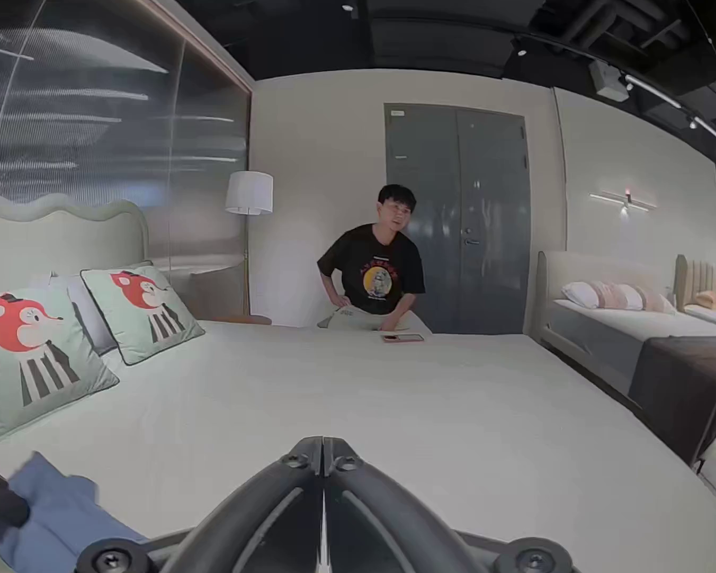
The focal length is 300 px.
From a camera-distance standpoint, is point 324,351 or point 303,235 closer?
point 324,351

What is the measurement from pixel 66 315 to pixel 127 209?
903 millimetres

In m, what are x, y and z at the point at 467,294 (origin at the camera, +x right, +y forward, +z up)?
(1.062, 2.812, -0.068)

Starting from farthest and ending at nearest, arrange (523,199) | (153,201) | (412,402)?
(523,199) → (153,201) → (412,402)

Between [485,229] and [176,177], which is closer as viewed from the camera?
[176,177]

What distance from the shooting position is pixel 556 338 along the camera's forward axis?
2.310 metres

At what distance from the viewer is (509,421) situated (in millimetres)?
572

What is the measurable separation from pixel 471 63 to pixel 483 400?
122.17 inches

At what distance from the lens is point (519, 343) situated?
1.146 m

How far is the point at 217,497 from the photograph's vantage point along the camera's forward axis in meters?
0.335

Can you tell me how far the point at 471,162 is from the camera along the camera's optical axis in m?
2.653

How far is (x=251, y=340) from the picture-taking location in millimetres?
1106

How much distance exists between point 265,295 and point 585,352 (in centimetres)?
285.4

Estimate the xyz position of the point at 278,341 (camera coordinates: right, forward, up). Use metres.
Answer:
(-0.304, 1.117, -0.210)

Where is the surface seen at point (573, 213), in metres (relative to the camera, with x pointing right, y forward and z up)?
(2.241, 2.590, 0.787)

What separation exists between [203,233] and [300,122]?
1.502 m

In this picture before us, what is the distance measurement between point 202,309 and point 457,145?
2702mm

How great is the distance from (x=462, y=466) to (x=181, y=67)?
2652 millimetres

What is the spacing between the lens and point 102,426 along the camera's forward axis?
0.435 metres

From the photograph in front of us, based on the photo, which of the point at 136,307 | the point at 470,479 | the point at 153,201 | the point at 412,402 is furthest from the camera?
the point at 153,201

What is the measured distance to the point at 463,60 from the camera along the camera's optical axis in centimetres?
232.9

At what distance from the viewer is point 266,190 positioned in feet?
7.011

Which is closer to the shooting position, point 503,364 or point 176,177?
point 503,364
